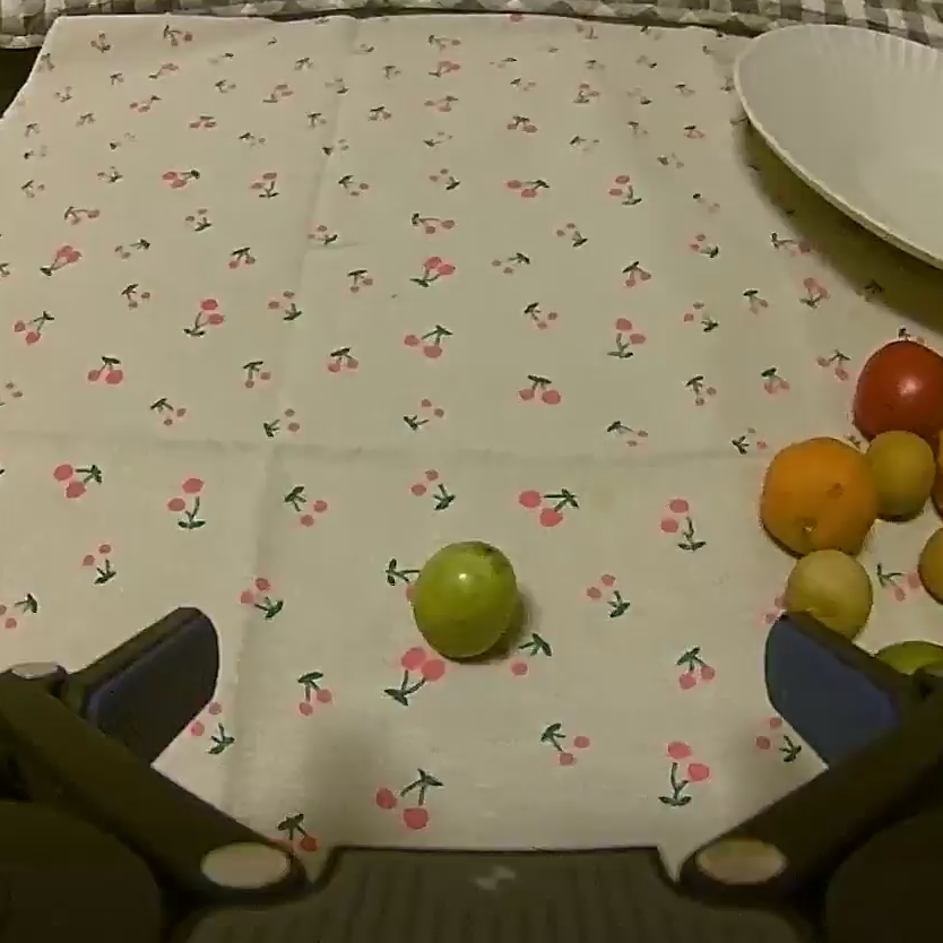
Prompt: In the image, which direction should the red tomato at 908,381 be nudged to increase its distance from the green fruit at 468,596, left or right?
Response: right

Prompt: If a plate must go to the left of both the red tomato at 908,381 and the green fruit at 468,596 in the image, which one must it go beside, the red tomato at 908,381 or the green fruit at 468,596?
Response: the green fruit

